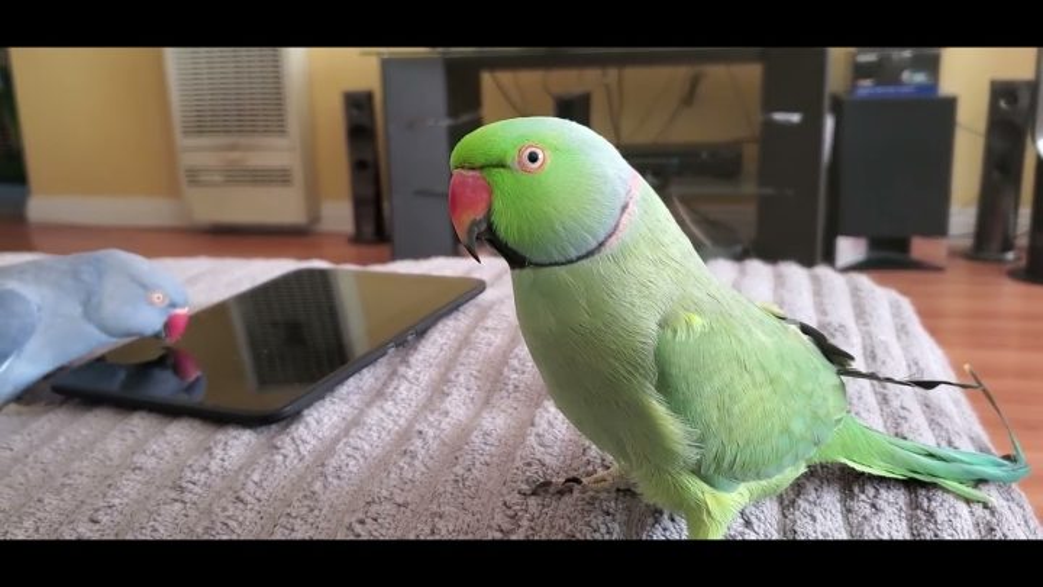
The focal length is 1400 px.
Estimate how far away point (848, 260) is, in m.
3.73
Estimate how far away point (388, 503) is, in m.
1.60
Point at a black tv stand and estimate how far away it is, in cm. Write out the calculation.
Location: (454, 113)
Edge pixels: (388, 126), (823, 139)
Apparent size = √((823 - 388)² + (139 - 126)²) = 435 px
True size ≈ 115.0 cm
Distance from the camera = focal length × true size / apparent size = 1400 × 115.0 / 435 = 370.1 cm
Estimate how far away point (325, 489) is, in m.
1.64
